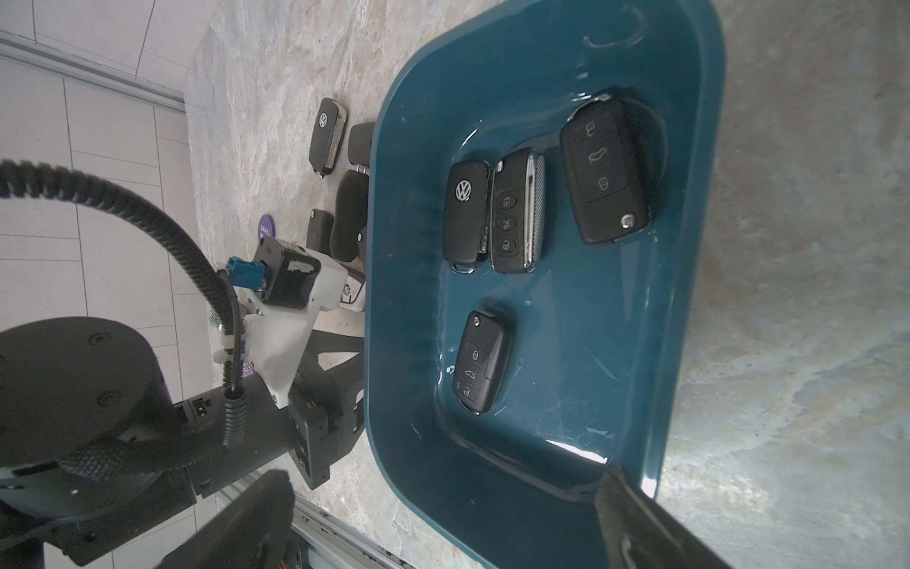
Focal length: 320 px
Q: With the camera at the origin and axes x right, y up, z backward, what are the coordinates of the purple round disc in cm?
A: (-25.3, 10.4, -46.3)
